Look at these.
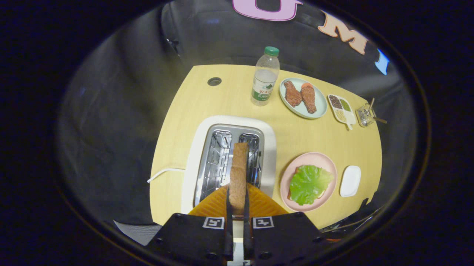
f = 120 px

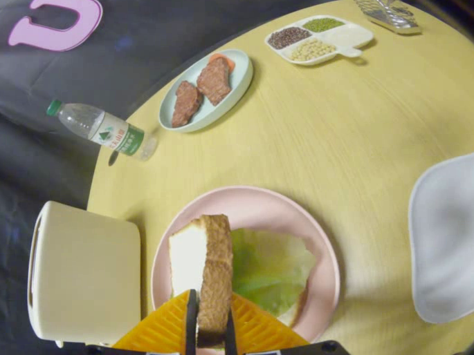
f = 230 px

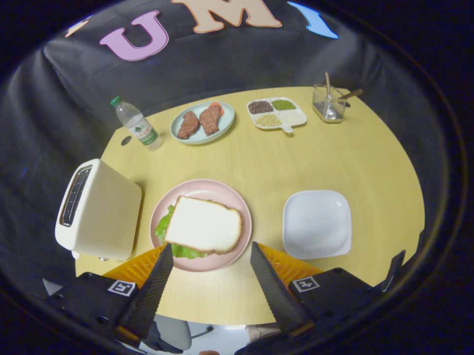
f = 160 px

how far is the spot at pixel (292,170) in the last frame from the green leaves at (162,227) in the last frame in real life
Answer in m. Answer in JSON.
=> {"result_m": 0.308}
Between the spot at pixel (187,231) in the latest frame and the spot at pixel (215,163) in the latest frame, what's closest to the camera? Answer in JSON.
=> {"result": "spot at pixel (187,231) in the latest frame"}
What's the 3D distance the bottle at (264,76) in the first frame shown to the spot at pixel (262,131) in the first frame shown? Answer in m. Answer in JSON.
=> {"result_m": 0.189}
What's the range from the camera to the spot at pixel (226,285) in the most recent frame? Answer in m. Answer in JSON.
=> {"result_m": 0.234}
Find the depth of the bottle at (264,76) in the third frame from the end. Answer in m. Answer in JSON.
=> {"result_m": 0.267}
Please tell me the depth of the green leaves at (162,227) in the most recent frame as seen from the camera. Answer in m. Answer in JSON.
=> {"result_m": 0.283}
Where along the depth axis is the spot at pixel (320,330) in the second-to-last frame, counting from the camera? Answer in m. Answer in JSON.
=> {"result_m": 0.125}
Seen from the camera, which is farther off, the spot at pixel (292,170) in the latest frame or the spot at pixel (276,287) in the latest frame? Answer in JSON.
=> {"result": "spot at pixel (292,170) in the latest frame"}
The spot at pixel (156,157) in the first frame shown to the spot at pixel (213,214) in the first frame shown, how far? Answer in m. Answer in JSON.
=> {"result_m": 0.363}
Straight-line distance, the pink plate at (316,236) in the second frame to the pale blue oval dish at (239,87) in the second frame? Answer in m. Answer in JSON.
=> {"result_m": 0.253}
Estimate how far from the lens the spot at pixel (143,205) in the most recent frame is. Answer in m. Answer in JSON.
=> {"result_m": 0.360}
